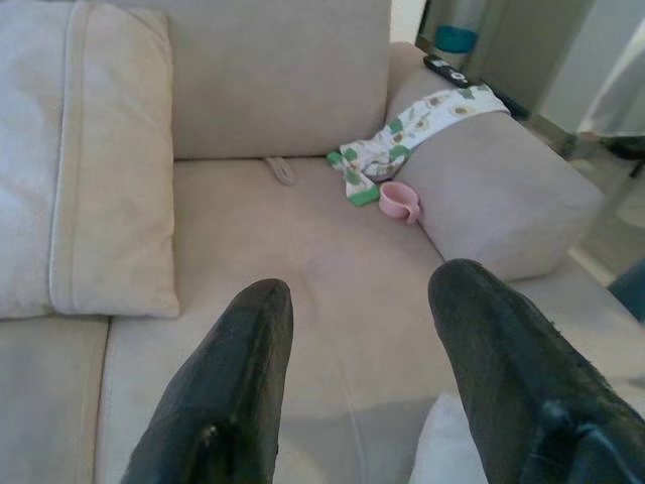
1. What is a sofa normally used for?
Sitting and relaxing
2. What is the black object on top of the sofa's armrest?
It is a remote control.
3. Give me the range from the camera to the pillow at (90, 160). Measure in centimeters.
It's roughly 54.2 cm from the lens.
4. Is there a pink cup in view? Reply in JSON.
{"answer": "yes"}
